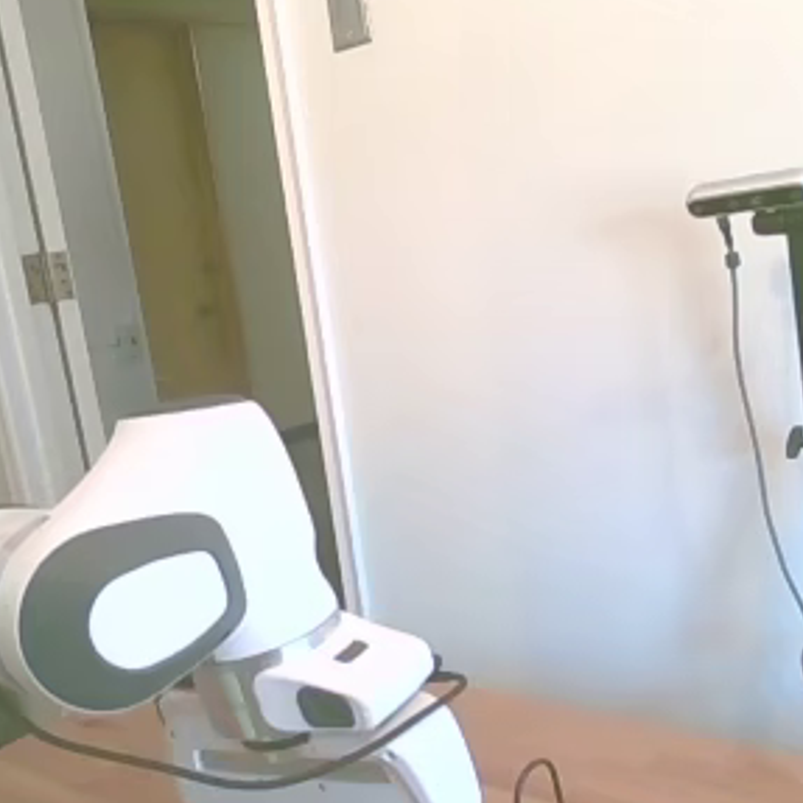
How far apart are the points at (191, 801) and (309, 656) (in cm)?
16.4
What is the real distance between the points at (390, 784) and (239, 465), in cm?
18.2
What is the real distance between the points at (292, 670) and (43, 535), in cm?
14.1
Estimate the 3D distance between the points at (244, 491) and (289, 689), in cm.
10.3
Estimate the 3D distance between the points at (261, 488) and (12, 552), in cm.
12.1
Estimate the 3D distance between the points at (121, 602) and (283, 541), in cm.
9.7
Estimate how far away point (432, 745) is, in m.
0.553
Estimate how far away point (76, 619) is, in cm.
47.7
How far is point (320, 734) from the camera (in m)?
0.564
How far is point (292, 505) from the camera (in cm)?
56.1
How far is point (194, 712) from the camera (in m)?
0.635
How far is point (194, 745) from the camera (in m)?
0.643
